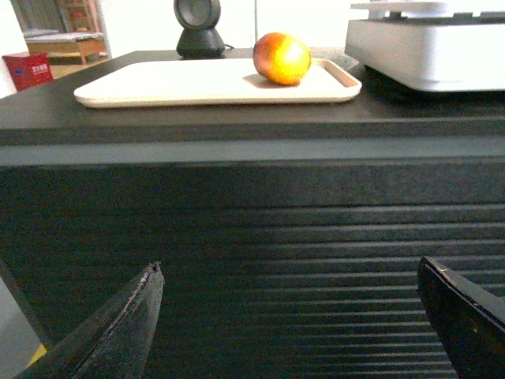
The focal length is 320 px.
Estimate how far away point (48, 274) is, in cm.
35.2
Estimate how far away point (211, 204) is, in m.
0.307
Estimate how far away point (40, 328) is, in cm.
39.5
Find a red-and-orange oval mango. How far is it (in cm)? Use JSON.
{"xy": [282, 58], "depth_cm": 36.1}
